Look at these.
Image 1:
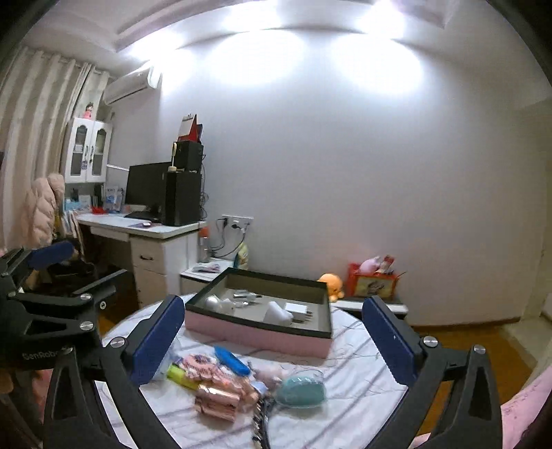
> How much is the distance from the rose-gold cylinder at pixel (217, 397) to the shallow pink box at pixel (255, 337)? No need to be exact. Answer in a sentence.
The rose-gold cylinder at pixel (217, 397) and the shallow pink box at pixel (255, 337) are 16 cm apart.
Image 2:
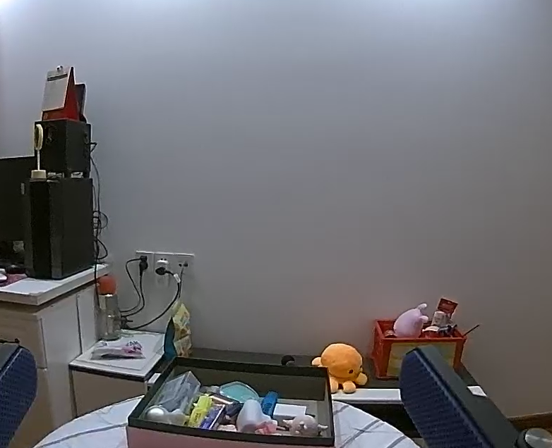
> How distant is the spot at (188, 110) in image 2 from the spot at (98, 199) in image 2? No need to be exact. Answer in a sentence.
Going straight from the spot at (98, 199) in image 2 to the spot at (188, 110) in image 2 covers 53 cm.
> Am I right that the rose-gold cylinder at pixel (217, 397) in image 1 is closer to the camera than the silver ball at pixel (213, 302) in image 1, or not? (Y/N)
Y
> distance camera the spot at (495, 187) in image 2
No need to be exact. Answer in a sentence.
The camera is separated from the spot at (495, 187) in image 2 by 161 cm.
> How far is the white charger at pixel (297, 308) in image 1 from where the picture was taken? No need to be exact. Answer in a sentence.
The estimated depth of the white charger at pixel (297, 308) in image 1 from the camera is 46 cm.
